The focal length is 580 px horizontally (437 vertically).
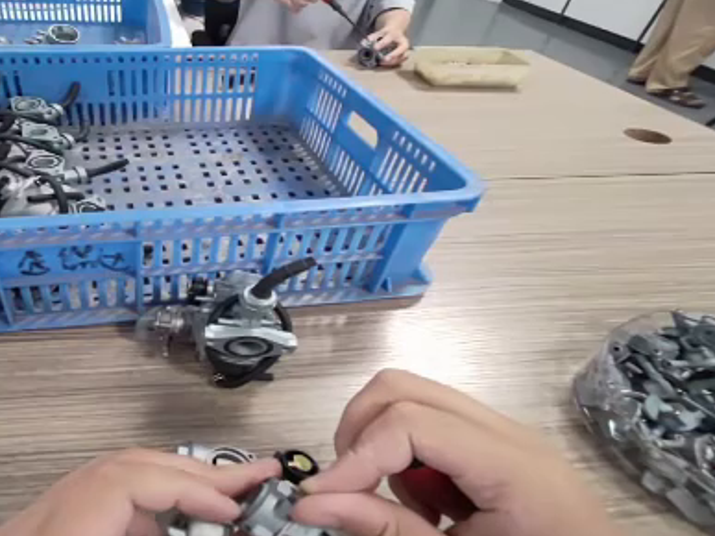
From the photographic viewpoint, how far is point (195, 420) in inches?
14.89

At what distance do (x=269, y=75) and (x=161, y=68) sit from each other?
0.135 m

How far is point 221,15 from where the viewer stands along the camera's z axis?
4.904ft

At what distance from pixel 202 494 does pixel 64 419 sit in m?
0.199

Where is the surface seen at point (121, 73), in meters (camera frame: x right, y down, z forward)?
(-0.276, -0.308, 0.628)

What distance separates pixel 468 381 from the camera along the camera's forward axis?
474mm

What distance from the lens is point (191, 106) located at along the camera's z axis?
28.08 inches

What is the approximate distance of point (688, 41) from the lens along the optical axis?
3192 millimetres

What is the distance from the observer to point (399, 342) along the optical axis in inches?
19.31

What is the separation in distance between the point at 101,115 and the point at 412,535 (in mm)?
645

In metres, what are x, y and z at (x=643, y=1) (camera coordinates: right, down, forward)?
(1.796, -2.304, 4.174)

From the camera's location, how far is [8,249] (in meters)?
0.323

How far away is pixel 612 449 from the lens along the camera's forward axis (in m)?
0.448

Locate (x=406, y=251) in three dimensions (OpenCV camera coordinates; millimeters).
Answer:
(34, -18, 478)

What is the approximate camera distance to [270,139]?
2.338ft
